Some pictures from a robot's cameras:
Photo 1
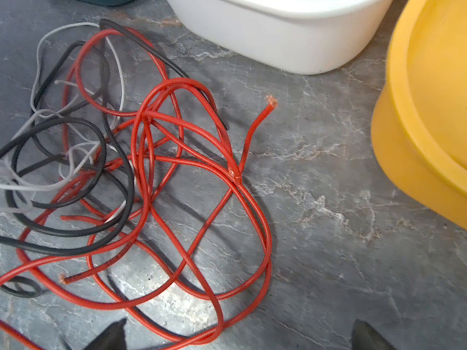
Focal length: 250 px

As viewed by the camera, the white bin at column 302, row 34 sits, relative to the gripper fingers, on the right.
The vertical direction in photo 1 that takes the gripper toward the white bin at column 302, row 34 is up.
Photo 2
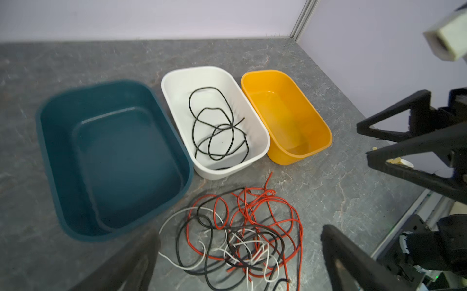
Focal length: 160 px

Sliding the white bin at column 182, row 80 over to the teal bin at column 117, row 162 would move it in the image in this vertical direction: down.
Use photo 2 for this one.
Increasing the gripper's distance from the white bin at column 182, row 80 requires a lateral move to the right.
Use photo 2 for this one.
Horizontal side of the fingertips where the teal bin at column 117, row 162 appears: left
